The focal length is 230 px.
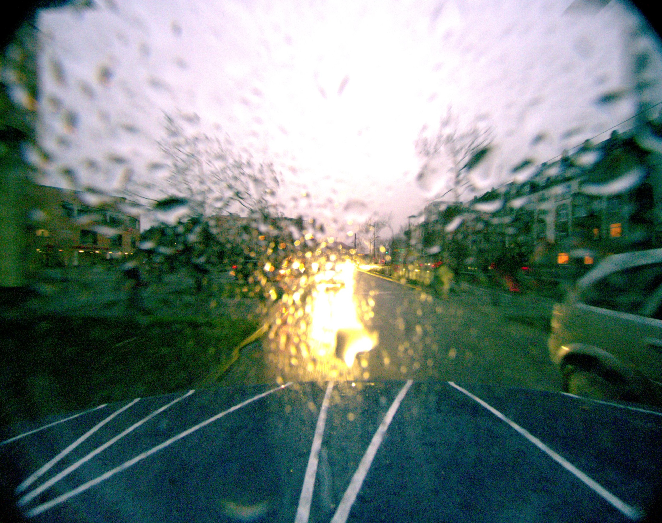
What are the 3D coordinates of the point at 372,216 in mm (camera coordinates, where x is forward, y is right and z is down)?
(34954, 6031, -7102)

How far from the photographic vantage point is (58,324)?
18.6ft

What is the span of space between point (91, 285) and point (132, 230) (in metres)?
47.7

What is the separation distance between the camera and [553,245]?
3976 cm

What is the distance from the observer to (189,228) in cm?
2752

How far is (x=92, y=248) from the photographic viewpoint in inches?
1630

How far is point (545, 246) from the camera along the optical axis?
41.2m

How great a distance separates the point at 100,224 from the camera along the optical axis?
42.7 meters

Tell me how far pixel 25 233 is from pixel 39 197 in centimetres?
164

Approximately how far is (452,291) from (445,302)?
8.71 feet

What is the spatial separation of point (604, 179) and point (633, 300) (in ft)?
159

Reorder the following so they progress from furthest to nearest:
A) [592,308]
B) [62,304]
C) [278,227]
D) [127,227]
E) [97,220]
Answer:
[127,227] > [97,220] > [278,227] > [62,304] > [592,308]

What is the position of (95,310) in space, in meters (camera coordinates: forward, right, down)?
(7.45, -7.58, 1.47)

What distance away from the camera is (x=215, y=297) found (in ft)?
33.4

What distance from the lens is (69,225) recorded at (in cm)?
3848

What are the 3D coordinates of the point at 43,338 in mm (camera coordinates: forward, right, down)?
(4759, -5920, 1522)

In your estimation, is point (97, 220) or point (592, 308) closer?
point (592, 308)

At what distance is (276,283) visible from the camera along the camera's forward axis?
1710 cm

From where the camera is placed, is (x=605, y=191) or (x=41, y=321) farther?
(x=605, y=191)

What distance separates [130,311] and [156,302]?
9.17ft

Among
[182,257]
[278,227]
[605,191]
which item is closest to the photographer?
[278,227]

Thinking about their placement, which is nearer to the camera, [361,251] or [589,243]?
[589,243]

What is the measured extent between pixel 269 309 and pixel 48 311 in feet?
21.3
